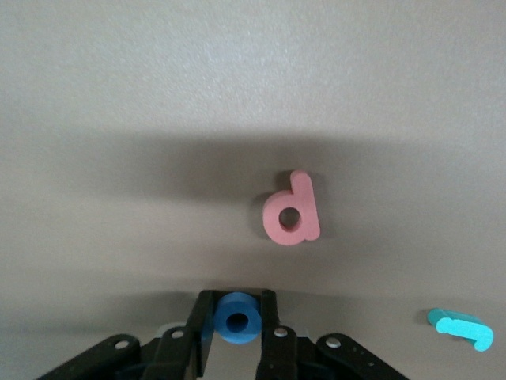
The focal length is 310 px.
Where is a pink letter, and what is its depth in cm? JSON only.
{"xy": [299, 199], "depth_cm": 13.9}
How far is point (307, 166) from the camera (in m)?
0.142
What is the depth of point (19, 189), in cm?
14.2
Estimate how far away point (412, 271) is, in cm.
15.5
